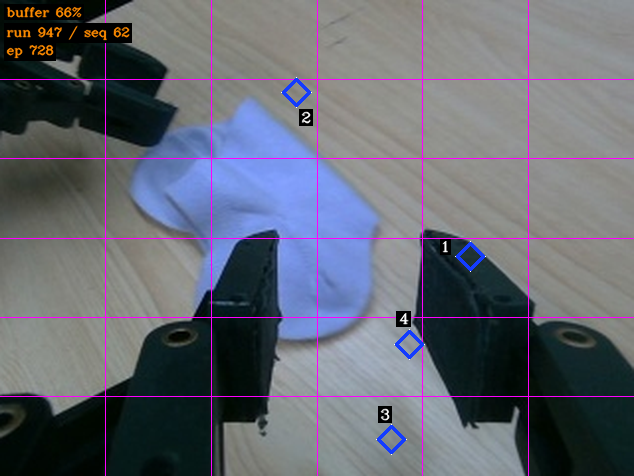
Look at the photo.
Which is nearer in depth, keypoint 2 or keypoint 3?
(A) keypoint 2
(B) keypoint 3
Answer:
B
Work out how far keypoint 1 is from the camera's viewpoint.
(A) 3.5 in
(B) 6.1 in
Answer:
A
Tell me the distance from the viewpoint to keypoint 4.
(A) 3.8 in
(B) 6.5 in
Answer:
B
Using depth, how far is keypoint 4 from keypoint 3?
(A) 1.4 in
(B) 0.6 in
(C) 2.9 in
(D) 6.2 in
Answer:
A
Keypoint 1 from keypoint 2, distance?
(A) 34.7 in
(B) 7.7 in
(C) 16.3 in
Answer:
B
